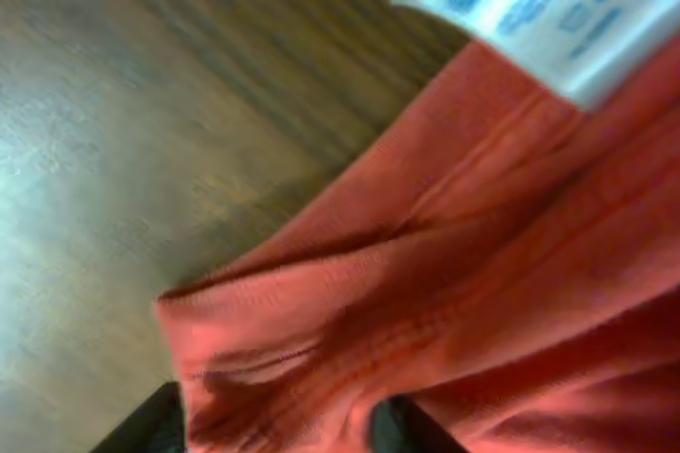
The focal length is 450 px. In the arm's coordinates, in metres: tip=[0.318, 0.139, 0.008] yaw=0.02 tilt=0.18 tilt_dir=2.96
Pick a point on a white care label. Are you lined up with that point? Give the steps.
White care label: at (578, 41)
Going straight down, the gripper lands at: (287, 366)
Offset right in the image ≈ 0.044 m
Offset up in the image ≈ 0.071 m
Image right, in the arm's axes = (cos(yaw), sin(yaw)) = (cos(0.02), sin(0.02)) = (1.000, 0.020)
Image up, in the arm's axes = (-sin(yaw), cos(yaw)) = (-0.020, 1.000)
Move = offset right · image right + offset up · image up = 0.044 · (1.000, 0.020) + 0.071 · (-0.020, 1.000) = (0.043, 0.072) m
Goal = tip + move = (0.318, 0.139) + (0.043, 0.072) = (0.361, 0.211) m
Length of the move = √(0.043² + 0.072²) = 0.084 m
Lined up (within 0.02 m)? 0.084 ≥ 0.02, so no
